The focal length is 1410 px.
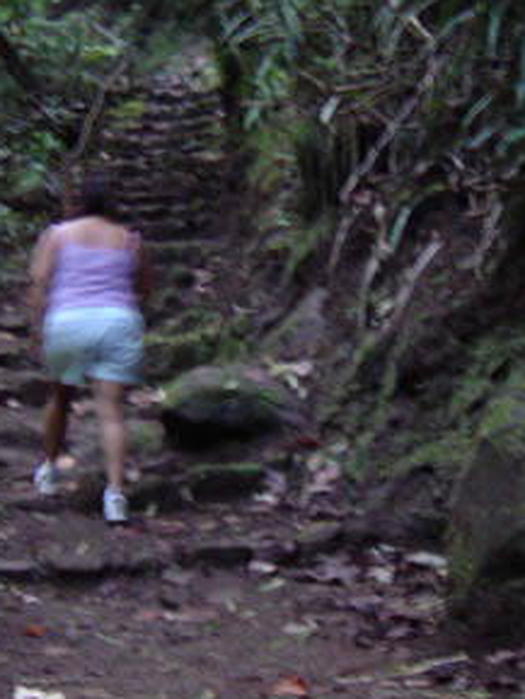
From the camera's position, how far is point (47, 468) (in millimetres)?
6800

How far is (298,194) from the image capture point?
8.86 meters

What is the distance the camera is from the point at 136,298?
6815 millimetres

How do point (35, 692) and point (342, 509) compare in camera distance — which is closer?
point (35, 692)

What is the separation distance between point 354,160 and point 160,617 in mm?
3382

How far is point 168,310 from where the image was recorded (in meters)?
9.63

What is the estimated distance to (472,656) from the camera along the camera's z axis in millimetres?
4617

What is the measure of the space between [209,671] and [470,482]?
1105mm

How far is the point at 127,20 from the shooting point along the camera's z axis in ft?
39.2

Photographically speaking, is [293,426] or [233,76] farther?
[233,76]

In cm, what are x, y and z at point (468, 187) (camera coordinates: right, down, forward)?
(91, -72, 629)

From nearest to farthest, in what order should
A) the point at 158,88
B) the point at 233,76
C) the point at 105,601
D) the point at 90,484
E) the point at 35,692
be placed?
the point at 35,692
the point at 105,601
the point at 90,484
the point at 233,76
the point at 158,88

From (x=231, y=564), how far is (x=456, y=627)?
1412 millimetres

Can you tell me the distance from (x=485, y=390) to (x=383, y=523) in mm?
688

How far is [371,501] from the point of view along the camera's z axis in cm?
605

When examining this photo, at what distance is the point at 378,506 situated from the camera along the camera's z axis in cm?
595

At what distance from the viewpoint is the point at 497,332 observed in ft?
19.7

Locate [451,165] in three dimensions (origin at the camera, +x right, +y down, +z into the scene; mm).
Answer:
(884, -863, 6623)

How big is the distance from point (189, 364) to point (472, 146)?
356cm

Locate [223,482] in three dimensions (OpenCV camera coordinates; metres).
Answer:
(-0.19, 0.64, 6.82)

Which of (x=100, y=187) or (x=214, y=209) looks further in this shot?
(x=214, y=209)

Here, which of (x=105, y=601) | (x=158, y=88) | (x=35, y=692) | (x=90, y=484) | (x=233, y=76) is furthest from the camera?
(x=158, y=88)

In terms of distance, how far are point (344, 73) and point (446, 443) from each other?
2159 millimetres
